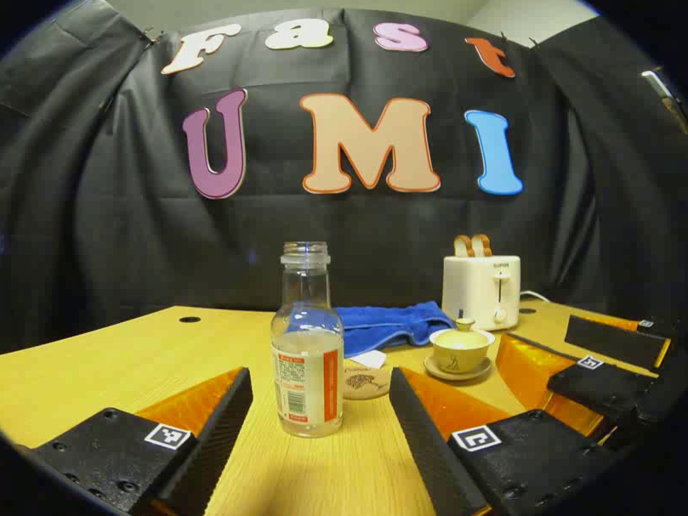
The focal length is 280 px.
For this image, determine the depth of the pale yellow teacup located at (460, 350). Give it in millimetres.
297 millimetres

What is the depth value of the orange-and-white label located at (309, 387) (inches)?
7.9 inches

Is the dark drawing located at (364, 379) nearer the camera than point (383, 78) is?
Yep

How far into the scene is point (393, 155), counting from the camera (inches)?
25.5 inches

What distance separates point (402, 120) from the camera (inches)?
25.3 inches

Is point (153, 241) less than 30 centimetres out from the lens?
Nope

